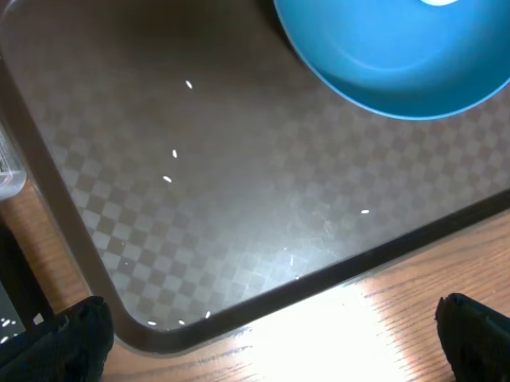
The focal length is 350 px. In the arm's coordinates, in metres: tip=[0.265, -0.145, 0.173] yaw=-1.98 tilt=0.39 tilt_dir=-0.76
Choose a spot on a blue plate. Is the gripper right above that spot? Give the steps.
Blue plate: pixel (417, 58)
Going straight down, the gripper lands at: (238, 214)
Gap right in the image ≈ 0.141 m
Gap up in the image ≈ 0.127 m
Image right, in the arm's axes = (cos(yaw), sin(yaw)) = (cos(-1.98), sin(-1.98)) = (-0.398, -0.917)
Image up, in the arm's axes = (-sin(yaw), cos(yaw)) = (0.917, -0.398)
Move = gap right × image right + gap up × image up = 0.141 × (-0.398, -0.917) + 0.127 × (0.917, -0.398) = (0.060, -0.180) m
Target = tip + move = (0.265, -0.145) + (0.060, -0.180) = (0.325, -0.325) m
Length of the move = √(0.060² + (-0.180)²) = 0.190 m
Lined up (within 0.02 m)? 0.190 ≥ 0.02, so no
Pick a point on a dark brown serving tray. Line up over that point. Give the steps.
Dark brown serving tray: pixel (235, 191)
Going straight down, the gripper lands at: (238, 214)
Gap right in the image ≈ -0.003 m
Gap up in the image ≈ 0.019 m
Image right, in the arm's axes = (cos(yaw), sin(yaw)) = (cos(-1.98), sin(-1.98)) = (-0.398, -0.917)
Image up, in the arm's axes = (-sin(yaw), cos(yaw)) = (0.917, -0.398)
Move = gap right × image right + gap up × image up = -0.003 × (-0.398, -0.917) + 0.019 × (0.917, -0.398) = (0.019, -0.005) m
Target = tip + move = (0.265, -0.145) + (0.019, -0.005) = (0.284, -0.150) m
Length of the move = √(0.019² + (-0.005)²) = 0.01965 m
Lined up already (within 0.02 m)? 0.01965 < 0.02, so yes
